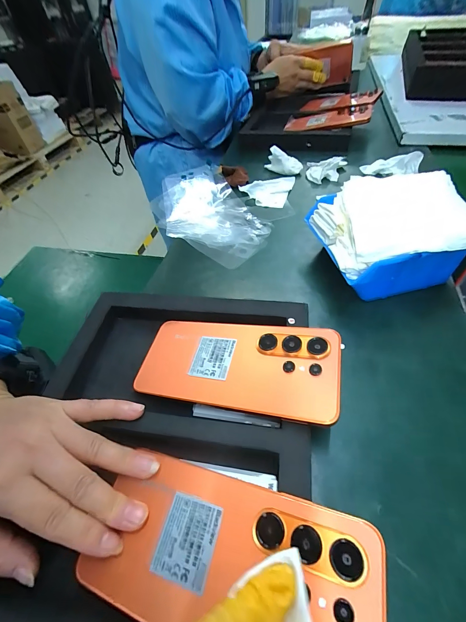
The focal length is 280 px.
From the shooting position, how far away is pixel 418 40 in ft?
2.573

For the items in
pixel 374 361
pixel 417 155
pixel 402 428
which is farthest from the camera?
pixel 417 155

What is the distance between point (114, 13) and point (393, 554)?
95.7 centimetres

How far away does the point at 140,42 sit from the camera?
1.886 ft

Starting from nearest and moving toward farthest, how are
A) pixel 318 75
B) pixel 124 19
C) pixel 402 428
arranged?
pixel 402 428
pixel 124 19
pixel 318 75

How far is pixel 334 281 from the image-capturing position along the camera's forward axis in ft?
1.060

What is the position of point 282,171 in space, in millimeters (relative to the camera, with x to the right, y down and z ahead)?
(90, -251, 496)

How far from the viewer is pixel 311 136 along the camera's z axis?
1.794 ft

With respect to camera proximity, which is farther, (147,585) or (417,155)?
(417,155)

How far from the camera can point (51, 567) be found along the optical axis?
0.177 metres

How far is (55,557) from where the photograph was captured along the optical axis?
0.181 metres

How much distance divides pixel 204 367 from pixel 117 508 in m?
0.109

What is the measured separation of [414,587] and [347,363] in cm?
14.8

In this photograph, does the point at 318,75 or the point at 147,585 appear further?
the point at 318,75

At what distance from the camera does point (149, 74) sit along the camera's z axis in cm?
61.1

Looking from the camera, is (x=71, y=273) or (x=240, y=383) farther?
(x=71, y=273)

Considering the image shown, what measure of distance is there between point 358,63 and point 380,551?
118.8 cm

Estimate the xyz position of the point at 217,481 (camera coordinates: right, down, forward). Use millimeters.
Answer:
(-10, 112, 182)

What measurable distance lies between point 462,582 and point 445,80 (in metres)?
0.887

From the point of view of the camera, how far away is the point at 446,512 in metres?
0.182

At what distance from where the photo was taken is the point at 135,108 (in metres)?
0.713

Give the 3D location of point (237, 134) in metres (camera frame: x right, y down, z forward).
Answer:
(0.010, -0.391, 0.611)

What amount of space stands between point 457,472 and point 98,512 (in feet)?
0.805
